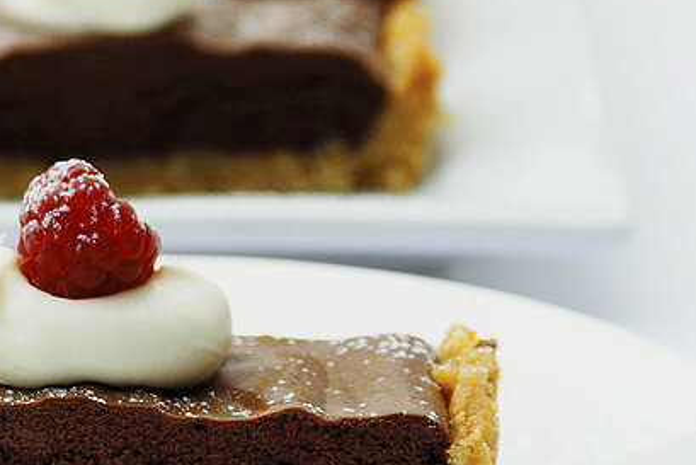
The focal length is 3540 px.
Depth reading at the raspberry located at (82, 235)?

The depth is 51.5 cm.

Are the camera and the dessert garnish located at (91, 295) separated by more than 76 cm? Reply YES or NO.

NO

distance camera the point at (446, 166)

Looks like 65.0 cm.

The point at (652, 278) is it farther from camera than the point at (152, 373)? Reply YES or NO.

YES

What's the camera depth reading for the point at (540, 142)?

63.3 cm or so.

